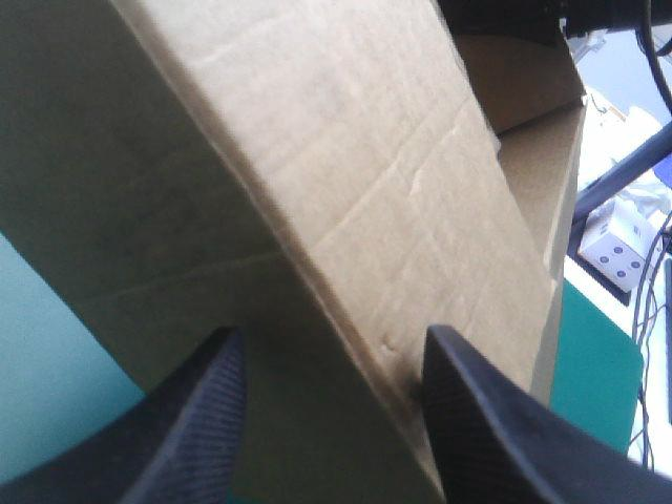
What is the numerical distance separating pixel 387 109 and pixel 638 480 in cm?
11.5

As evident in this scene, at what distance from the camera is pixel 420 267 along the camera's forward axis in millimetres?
143

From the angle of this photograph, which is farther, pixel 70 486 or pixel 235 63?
pixel 235 63

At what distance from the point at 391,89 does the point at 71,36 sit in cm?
9.3

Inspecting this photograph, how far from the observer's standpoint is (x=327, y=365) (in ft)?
0.379

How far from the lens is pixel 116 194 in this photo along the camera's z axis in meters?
0.116

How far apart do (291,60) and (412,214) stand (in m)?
0.055

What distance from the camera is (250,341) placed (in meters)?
0.123

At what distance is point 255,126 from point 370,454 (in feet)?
0.269

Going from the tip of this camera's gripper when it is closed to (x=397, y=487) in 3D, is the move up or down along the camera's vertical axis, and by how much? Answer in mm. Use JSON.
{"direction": "down", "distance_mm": 32}

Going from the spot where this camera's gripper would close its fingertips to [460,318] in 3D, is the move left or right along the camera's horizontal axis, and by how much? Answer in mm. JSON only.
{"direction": "right", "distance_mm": 36}

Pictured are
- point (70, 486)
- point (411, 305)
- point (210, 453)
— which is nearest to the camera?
point (70, 486)

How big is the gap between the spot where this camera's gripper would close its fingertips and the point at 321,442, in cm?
2.7

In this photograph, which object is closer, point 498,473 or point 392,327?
point 498,473

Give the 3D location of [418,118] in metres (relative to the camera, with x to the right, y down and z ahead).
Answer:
(0.029, -0.036, 0.173)

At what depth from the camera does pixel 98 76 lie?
9.9 cm

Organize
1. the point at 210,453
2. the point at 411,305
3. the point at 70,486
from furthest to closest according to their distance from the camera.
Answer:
the point at 411,305 → the point at 210,453 → the point at 70,486

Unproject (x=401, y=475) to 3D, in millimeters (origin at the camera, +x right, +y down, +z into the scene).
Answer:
(17, 59, 125)

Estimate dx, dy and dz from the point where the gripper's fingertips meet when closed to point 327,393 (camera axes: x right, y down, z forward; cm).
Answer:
(-0.3, 0.7, 0.1)

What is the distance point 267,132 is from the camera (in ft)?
0.348

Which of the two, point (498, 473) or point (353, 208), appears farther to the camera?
point (353, 208)

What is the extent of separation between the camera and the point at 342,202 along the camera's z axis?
0.121 m

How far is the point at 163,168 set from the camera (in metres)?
0.105

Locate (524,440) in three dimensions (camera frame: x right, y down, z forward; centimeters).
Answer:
(2.7, 3.0, 7.2)

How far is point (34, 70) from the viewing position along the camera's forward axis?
0.348 feet

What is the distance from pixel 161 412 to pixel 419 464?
65 millimetres

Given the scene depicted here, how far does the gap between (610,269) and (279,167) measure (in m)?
0.833
